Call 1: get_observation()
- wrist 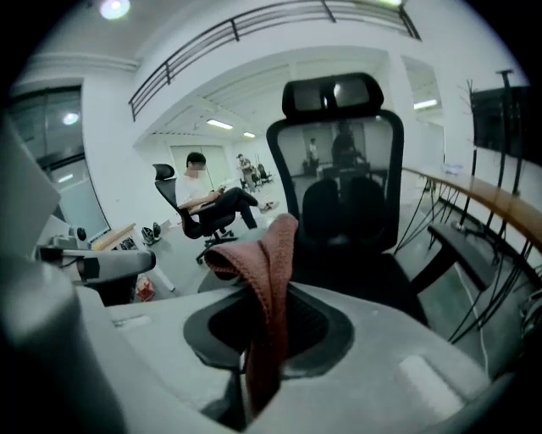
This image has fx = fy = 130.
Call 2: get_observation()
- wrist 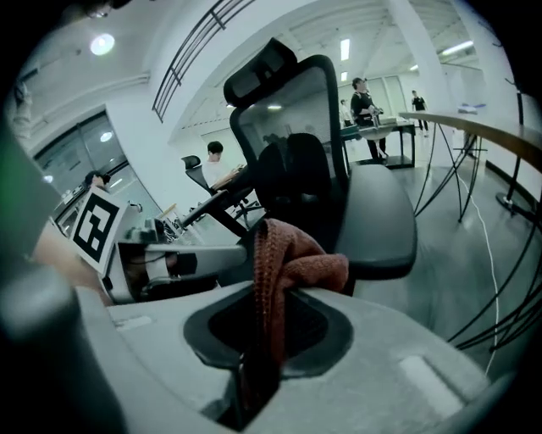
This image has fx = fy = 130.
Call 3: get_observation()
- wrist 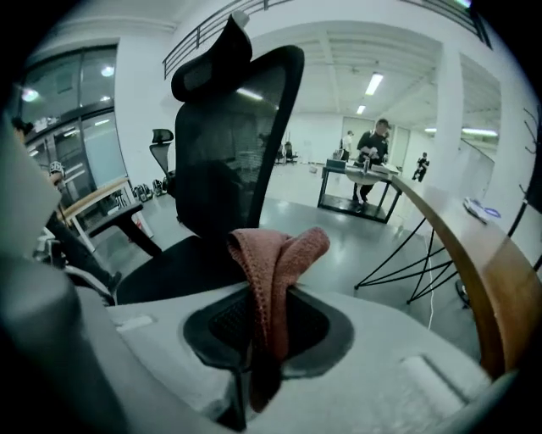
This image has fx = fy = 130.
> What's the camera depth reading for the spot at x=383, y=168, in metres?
about 1.29 m
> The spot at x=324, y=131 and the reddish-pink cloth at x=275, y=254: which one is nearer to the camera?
the reddish-pink cloth at x=275, y=254
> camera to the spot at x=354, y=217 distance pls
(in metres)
about 1.46 m
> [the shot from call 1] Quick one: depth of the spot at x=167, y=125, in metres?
about 2.24 m
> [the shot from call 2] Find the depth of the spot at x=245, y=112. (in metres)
about 0.47 m
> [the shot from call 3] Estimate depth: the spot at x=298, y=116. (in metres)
about 5.01 m
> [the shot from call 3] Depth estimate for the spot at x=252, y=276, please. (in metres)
about 0.08 m
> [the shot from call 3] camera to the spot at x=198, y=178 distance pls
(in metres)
about 0.33 m
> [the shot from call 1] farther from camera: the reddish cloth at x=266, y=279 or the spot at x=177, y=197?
the spot at x=177, y=197
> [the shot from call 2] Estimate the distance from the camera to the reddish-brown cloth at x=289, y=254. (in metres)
about 0.10 m
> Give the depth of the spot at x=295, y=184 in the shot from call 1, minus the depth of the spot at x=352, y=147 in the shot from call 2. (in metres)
-3.09 m
